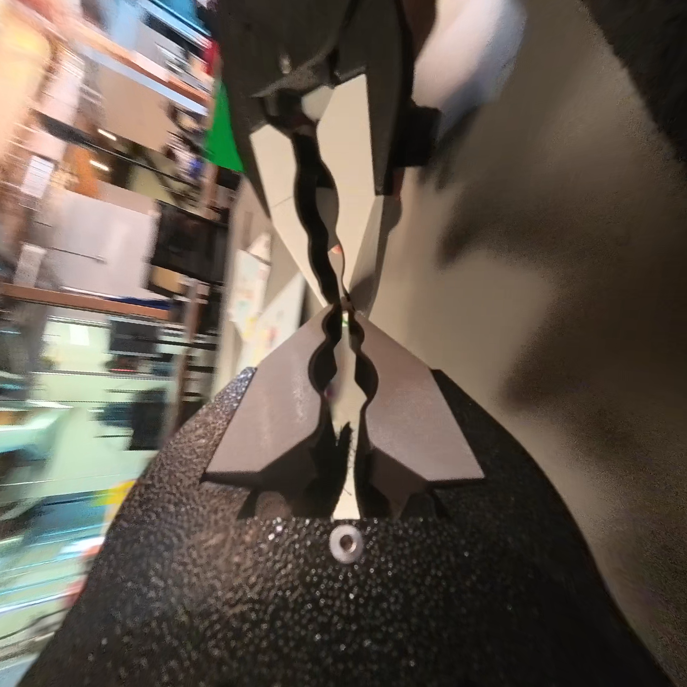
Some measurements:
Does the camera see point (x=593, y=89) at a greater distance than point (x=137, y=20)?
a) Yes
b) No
b

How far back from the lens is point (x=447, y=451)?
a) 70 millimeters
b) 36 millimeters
a

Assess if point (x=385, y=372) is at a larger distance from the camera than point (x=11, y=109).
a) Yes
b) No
b

